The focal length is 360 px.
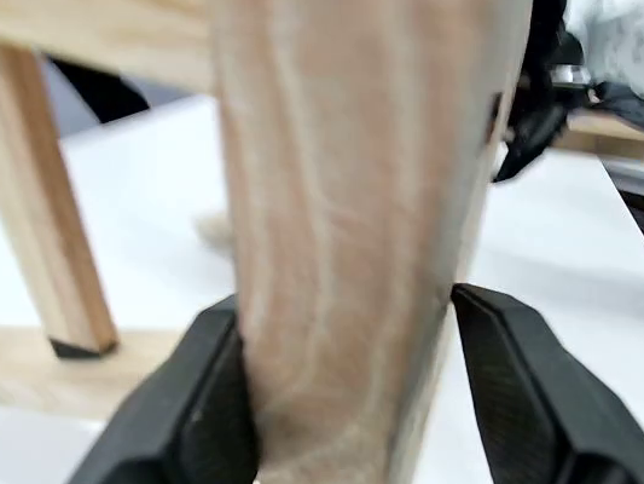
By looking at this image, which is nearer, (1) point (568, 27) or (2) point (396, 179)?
(2) point (396, 179)

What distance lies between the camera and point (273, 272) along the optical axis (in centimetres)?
6.3

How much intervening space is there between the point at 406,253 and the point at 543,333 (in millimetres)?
30

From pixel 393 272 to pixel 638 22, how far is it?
31.2cm

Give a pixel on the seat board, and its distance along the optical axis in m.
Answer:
(343,269), 0.060 m

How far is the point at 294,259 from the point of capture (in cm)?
6.2

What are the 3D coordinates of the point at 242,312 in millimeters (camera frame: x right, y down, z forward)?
(-14, 13, 67)

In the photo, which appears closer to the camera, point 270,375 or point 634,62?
point 270,375

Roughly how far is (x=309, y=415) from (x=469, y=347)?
0.037 m

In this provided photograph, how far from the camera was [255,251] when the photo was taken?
6.3 centimetres

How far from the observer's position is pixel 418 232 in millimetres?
58

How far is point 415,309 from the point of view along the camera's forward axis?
0.202 feet

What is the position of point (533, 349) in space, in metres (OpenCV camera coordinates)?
(0.036, 0.018, 0.058)

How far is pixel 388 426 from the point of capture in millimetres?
67

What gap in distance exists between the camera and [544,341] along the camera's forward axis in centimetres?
6.0

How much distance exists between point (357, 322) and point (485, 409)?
33 millimetres

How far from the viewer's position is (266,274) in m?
0.063

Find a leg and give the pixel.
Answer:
(29, 195)
